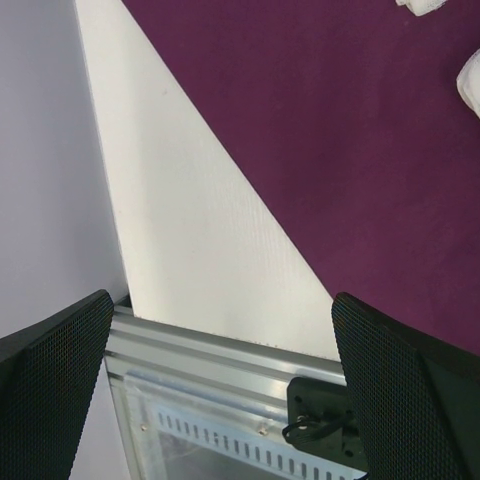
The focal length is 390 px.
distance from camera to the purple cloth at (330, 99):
229 millimeters.
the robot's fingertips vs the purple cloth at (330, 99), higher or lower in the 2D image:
Lower.
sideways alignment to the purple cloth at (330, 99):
Right 63 millimeters.
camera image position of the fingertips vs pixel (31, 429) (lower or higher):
Higher.
